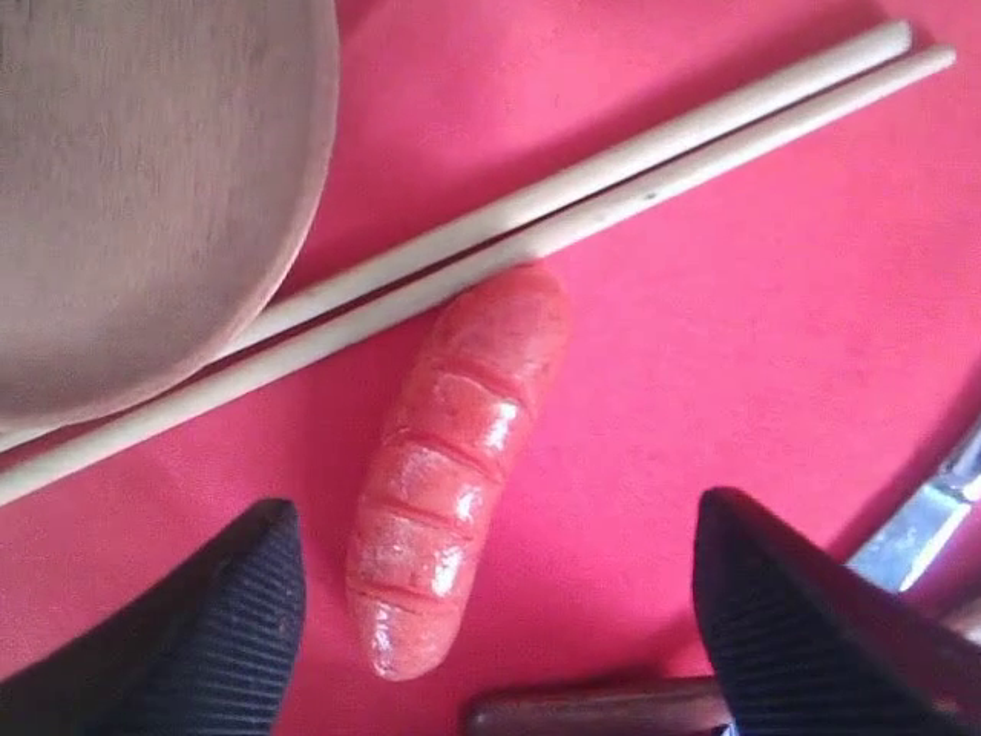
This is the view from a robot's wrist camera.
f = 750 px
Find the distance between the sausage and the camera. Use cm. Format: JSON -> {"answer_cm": 14.9}
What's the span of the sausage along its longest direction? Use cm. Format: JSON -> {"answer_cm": 8.8}
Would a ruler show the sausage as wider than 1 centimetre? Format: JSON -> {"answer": true}
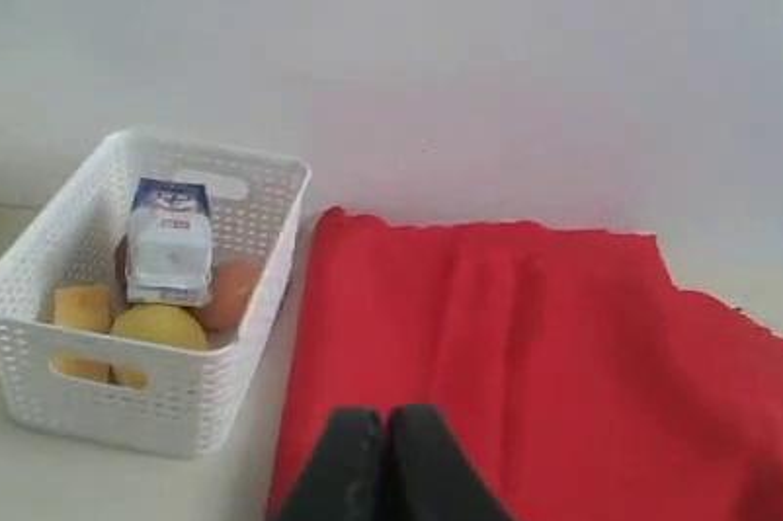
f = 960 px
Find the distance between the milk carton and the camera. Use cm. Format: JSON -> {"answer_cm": 56.8}
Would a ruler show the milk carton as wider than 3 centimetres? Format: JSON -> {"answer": true}
